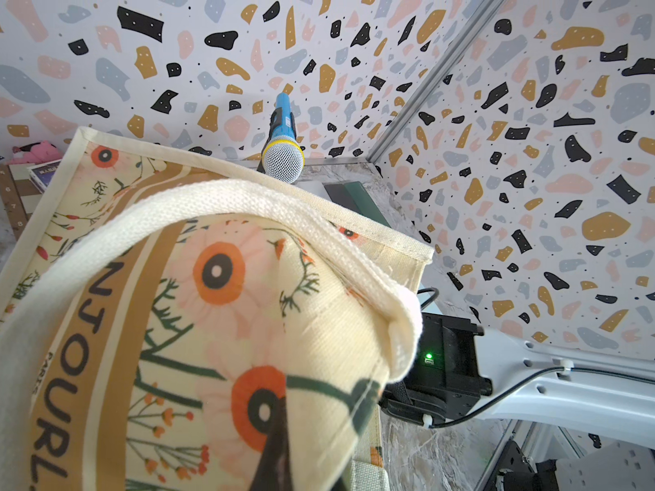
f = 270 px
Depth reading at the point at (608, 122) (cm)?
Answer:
about 60.1 centimetres
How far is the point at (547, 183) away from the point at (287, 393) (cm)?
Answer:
about 79.4 centimetres
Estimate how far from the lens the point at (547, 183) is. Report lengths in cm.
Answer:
about 67.1 centimetres
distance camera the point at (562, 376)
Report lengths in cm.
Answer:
about 22.9 centimetres
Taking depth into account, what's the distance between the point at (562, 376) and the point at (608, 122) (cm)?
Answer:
about 60.8 centimetres
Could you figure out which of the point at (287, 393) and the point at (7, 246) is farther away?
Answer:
the point at (7, 246)
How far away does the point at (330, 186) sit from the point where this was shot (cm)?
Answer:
about 66.9 centimetres
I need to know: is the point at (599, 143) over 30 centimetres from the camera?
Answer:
yes
